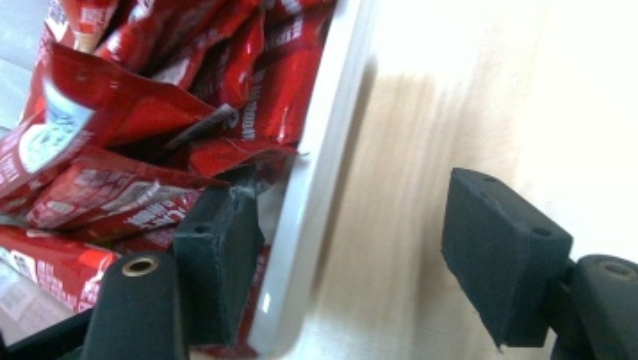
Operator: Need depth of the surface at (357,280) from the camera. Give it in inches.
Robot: approximately 5.6 in
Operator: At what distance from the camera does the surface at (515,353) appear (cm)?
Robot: approximately 10.9 cm
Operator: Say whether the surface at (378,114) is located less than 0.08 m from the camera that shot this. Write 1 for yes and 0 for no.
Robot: 0
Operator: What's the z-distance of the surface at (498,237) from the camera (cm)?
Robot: approximately 7.7 cm
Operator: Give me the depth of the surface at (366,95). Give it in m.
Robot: approximately 0.155 m
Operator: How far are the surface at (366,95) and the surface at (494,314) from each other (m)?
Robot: approximately 0.100 m
